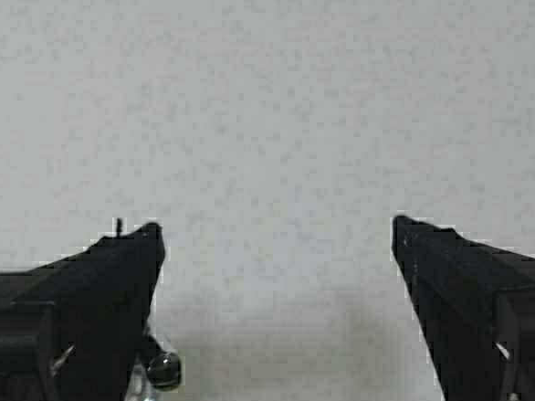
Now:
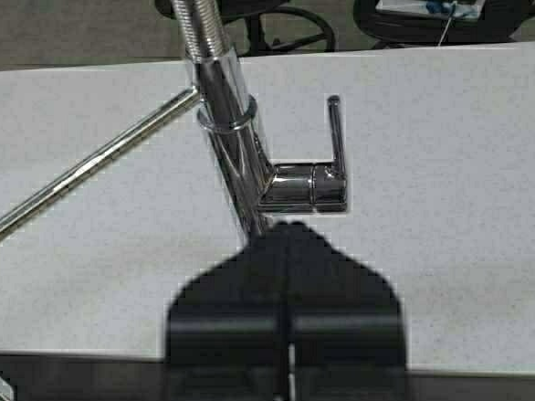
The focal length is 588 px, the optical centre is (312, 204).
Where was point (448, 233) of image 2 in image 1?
[298, 234]
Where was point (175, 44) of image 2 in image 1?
out of view
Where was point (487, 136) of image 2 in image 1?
[348, 63]
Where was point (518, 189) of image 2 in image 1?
[393, 150]
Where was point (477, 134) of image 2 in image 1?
[333, 61]
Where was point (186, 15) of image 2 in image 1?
out of view
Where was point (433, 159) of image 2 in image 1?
[271, 108]
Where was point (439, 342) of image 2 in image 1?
out of view
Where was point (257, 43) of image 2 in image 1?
out of view
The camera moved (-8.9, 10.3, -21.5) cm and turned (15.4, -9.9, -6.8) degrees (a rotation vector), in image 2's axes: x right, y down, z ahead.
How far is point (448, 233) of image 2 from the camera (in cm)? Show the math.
In image 1: (298, 234)
Lens distortion: small
With the camera's turn undone = (298, 234) rotated by (-15.4, 9.9, 6.8) degrees = (389, 404)
Parallax in y = 404 - 233 = 171 px
Pixels from centre = 404 - 204 = 200 px
Depth = (focal length · move down - pixels from centre · move ahead) / parallax = (588 · 10.3 - 200 · (-21.5)) / 171 = (6056.4 - (-4300)) / 171 = 10356.4 / 171 = 60.6 cm
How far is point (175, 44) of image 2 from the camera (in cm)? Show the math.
In image 1: out of view, so can't triangulate
Depth by eye ≈ 217.3 cm
